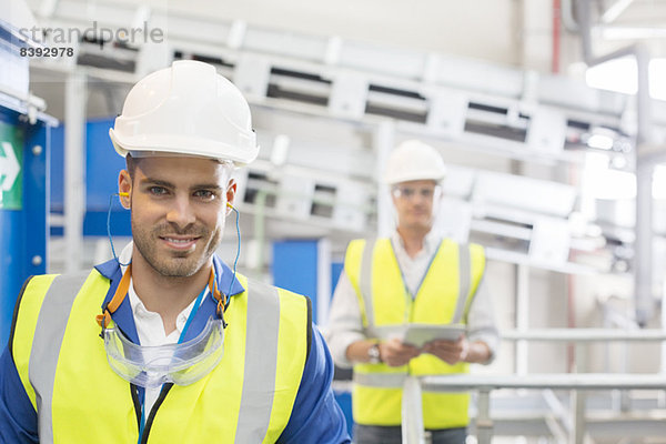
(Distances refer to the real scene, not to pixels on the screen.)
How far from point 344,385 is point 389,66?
2046mm

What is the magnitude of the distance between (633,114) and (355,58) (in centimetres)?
186

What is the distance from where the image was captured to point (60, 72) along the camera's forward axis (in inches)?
123

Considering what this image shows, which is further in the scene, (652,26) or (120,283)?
(652,26)

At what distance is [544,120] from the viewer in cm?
379

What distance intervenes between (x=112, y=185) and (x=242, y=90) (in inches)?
40.4

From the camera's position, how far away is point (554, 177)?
438cm

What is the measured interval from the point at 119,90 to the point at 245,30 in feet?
3.54

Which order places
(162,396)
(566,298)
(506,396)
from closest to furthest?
(162,396) < (506,396) < (566,298)

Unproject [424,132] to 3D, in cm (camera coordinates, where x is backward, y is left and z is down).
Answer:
(-380, -59, -58)

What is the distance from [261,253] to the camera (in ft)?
12.9

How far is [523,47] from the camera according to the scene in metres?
4.49

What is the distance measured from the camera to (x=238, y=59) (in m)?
3.69

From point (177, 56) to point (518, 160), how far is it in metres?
2.58

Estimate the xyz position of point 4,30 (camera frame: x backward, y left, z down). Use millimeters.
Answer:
(-1368, 760, -444)

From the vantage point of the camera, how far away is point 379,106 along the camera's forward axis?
13.0ft

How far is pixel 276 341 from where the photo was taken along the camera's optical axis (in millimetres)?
1112

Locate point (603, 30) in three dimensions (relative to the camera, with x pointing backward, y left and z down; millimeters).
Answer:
(-4586, -2100, -1488)

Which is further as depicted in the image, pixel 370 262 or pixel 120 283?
pixel 370 262

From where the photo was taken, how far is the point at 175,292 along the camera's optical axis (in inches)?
44.4

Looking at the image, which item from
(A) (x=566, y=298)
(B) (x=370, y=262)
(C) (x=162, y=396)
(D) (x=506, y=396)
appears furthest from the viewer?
(A) (x=566, y=298)

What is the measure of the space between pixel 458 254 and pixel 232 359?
4.43 ft

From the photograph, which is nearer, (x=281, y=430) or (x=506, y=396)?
(x=281, y=430)
